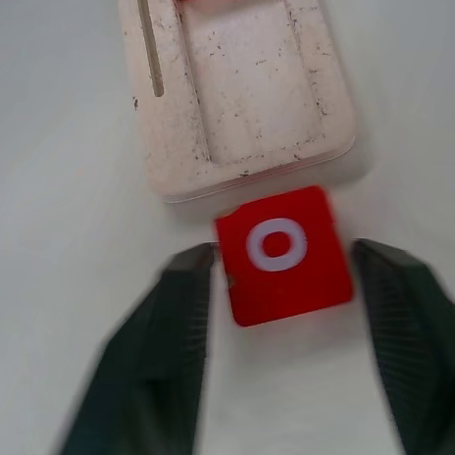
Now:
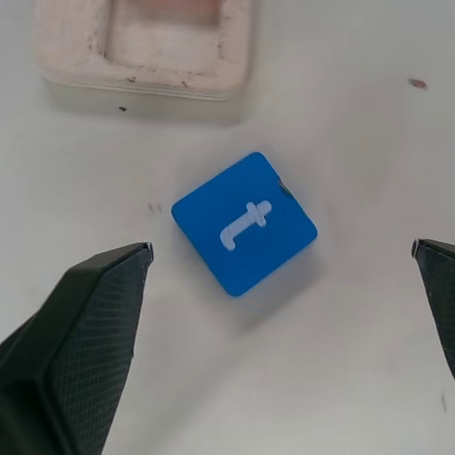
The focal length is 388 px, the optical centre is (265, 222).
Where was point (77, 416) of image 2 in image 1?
on the gripper
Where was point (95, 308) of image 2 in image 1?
on the gripper
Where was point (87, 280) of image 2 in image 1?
on the gripper
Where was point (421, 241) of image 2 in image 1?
on the gripper
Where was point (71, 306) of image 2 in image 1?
on the gripper
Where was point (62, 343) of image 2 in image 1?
on the gripper
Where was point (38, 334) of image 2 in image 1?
on the gripper
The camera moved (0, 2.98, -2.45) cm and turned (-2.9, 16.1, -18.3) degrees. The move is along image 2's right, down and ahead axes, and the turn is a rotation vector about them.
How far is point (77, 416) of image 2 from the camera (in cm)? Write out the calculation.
Match in image 1: it moves with the camera, so can't triangulate
Depth ≈ 6.2 cm
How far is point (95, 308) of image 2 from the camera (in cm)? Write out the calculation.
Match in image 1: it moves with the camera, so can't triangulate
Depth ≈ 6.8 cm
